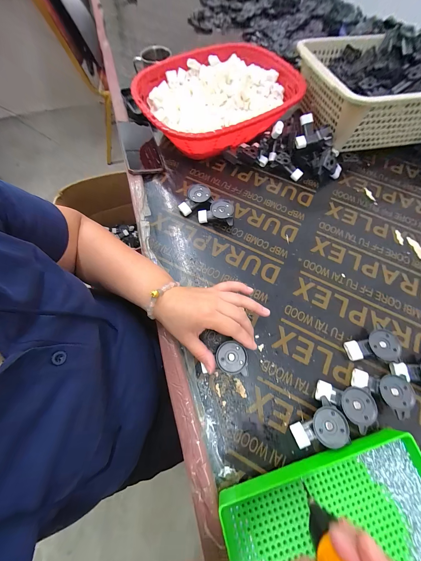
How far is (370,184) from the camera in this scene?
45.6 cm

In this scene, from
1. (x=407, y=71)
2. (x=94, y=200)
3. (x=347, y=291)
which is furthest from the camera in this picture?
(x=94, y=200)

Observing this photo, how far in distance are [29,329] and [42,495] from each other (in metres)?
0.124

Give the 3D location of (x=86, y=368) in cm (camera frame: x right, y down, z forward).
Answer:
(-13.1, 9.3, 21.8)

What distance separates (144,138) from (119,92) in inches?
4.67

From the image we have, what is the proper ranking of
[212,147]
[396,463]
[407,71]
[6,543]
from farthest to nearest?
1. [407,71]
2. [212,147]
3. [396,463]
4. [6,543]

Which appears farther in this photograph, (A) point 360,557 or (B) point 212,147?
(B) point 212,147

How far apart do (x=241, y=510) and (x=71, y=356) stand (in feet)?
0.870

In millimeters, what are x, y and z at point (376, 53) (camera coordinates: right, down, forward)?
(396, -543, 498)

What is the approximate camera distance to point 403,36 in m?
0.473

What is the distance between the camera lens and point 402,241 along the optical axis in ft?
1.329

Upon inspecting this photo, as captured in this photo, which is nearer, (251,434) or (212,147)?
(251,434)

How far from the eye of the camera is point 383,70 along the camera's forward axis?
18.88 inches

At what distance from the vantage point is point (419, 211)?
0.433 meters

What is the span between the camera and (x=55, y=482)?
160 millimetres

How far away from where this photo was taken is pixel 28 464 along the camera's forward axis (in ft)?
0.489

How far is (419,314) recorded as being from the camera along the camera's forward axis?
13.80 inches

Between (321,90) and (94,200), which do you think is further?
(94,200)

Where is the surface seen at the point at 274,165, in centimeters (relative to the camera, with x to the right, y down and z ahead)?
(13.9, -24.8, 44.8)

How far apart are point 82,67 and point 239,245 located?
1.446 meters

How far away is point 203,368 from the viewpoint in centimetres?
30.5

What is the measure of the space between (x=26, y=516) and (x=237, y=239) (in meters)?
0.395

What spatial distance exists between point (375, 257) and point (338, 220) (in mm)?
98
